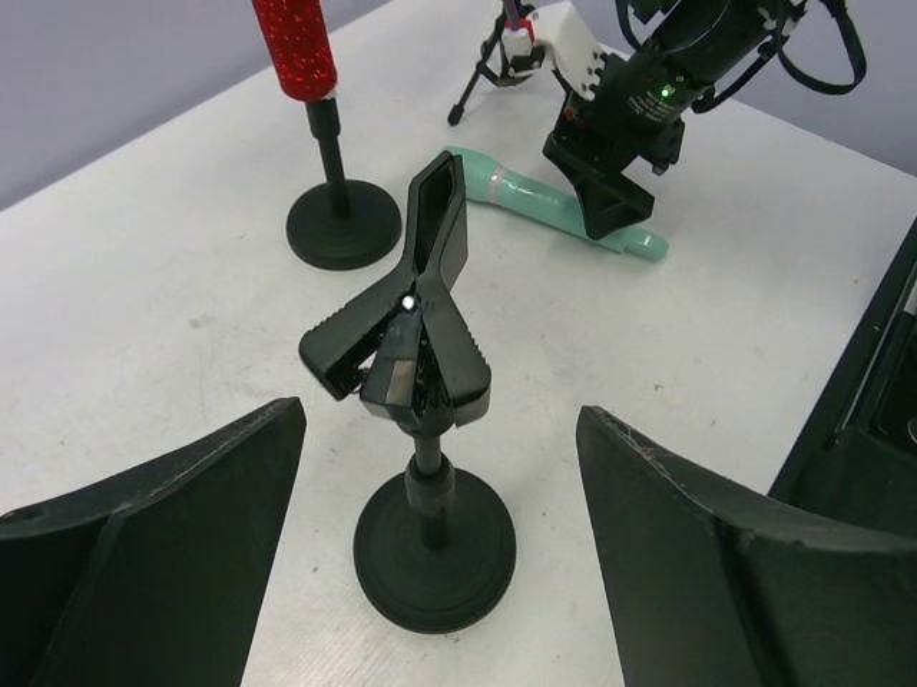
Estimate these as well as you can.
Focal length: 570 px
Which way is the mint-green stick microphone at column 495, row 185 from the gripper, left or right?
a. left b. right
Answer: b.
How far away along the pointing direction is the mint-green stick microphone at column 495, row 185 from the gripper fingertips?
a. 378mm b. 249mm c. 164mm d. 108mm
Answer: a.
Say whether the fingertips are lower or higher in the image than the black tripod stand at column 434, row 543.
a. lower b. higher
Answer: b.
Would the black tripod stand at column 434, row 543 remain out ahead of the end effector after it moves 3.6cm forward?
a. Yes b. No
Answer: a.
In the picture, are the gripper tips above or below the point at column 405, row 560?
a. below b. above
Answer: b.
